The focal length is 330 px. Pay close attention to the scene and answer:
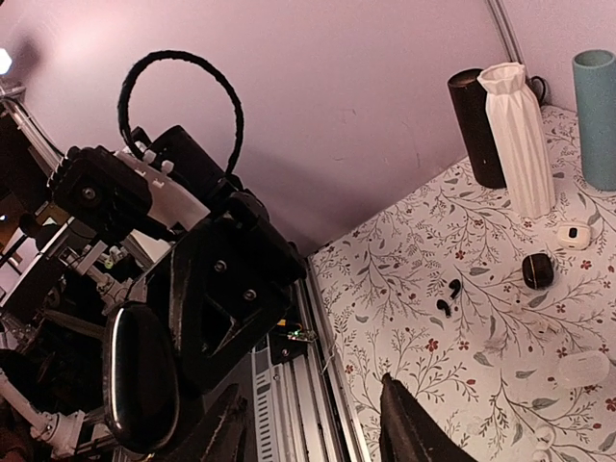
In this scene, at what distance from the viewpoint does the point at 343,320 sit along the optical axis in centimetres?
53.8

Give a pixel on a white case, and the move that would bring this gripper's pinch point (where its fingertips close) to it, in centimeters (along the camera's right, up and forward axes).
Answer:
[574,235], offset (38.1, 4.4, 27.4)

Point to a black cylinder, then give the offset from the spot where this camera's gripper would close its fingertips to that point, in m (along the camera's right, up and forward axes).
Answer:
(475, 125), offset (0.275, 0.224, 0.385)

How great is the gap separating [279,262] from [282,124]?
52.8 cm

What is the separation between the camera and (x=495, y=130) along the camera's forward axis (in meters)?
0.400

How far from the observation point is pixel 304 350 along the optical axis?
53.1 cm

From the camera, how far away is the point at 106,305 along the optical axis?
1.194m

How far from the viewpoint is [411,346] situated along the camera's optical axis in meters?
0.430

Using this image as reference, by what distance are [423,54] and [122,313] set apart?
72.9 centimetres

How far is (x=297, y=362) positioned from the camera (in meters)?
0.521

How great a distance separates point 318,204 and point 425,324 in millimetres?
397

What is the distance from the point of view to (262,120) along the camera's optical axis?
25.25 inches

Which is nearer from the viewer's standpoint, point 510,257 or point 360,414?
point 360,414

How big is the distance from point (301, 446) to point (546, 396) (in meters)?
0.325

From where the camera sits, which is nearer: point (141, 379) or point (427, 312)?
point (141, 379)

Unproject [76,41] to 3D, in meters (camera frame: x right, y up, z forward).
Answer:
(-0.476, 0.384, 0.479)

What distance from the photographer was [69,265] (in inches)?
27.64

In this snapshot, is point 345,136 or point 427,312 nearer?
point 427,312

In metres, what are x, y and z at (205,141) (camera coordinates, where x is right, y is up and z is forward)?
(-0.213, 0.182, 0.640)

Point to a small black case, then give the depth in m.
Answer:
(537, 270), 0.364 m
